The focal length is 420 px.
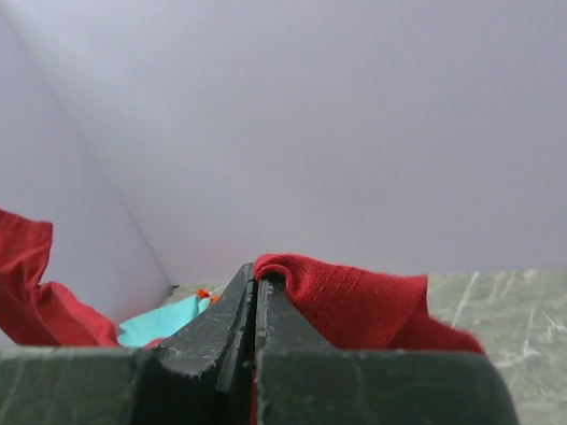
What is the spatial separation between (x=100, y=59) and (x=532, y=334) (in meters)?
0.953

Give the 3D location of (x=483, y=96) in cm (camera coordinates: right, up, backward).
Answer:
(30.2, 17.5, -64.5)

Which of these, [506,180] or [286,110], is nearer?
[506,180]

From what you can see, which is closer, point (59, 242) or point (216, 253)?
point (59, 242)

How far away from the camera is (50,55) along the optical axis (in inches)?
36.67

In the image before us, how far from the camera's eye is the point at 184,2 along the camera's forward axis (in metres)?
0.744

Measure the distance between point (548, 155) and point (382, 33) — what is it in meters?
0.317

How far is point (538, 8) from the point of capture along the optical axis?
0.562 m

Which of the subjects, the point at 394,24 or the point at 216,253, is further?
the point at 216,253

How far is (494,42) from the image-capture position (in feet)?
1.975

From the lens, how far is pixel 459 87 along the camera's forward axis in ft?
2.140

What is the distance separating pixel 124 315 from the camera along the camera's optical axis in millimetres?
1090

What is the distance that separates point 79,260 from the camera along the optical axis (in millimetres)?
997

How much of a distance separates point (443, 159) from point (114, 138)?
732mm

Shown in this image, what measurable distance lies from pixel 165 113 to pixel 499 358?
76.7 cm

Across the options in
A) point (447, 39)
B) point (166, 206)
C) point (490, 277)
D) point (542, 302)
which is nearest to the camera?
point (447, 39)

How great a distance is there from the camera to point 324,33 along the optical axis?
0.684 metres

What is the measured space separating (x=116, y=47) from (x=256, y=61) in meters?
0.313

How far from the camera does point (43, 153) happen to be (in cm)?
94.7

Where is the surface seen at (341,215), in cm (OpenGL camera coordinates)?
(11.8, -0.7, -87.2)

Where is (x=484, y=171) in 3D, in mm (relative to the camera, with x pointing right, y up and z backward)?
(334, 68, -710)

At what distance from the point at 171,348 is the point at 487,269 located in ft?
2.762

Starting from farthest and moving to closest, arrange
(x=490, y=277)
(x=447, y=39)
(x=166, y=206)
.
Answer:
(x=166, y=206) > (x=490, y=277) > (x=447, y=39)
